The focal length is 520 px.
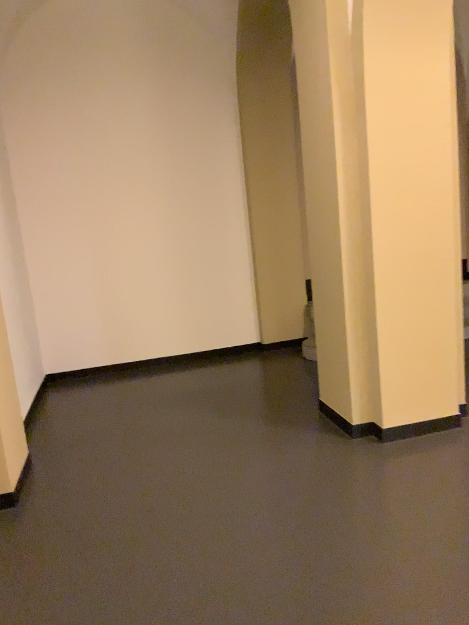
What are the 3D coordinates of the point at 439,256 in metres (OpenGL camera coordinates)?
(1.23, 0.29, -3.10)

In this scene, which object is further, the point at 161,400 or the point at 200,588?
the point at 161,400

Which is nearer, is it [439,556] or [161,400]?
[439,556]

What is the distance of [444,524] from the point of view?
2.32m

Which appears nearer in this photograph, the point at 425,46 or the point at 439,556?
the point at 439,556

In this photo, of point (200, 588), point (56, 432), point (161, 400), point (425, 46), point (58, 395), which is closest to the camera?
point (200, 588)

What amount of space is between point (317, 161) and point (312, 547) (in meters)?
2.20

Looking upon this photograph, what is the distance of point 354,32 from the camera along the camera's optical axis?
111 inches

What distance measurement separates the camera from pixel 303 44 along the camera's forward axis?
303cm

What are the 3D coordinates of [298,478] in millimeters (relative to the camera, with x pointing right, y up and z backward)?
(357, -956, -2873)

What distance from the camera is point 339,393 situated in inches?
135

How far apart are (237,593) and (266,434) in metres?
1.50

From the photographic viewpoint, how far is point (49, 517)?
271cm

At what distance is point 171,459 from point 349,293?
152 cm

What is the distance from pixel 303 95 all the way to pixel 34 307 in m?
3.17

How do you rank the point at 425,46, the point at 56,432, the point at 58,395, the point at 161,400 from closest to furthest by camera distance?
the point at 425,46 < the point at 56,432 < the point at 161,400 < the point at 58,395

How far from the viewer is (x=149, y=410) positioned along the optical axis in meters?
4.18

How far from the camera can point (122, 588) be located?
2125 mm

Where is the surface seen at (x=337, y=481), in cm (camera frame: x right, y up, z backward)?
(56, -95, -280)

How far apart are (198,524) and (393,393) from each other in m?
1.41

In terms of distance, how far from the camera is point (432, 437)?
321cm

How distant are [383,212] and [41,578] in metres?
2.52

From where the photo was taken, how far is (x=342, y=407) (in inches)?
135
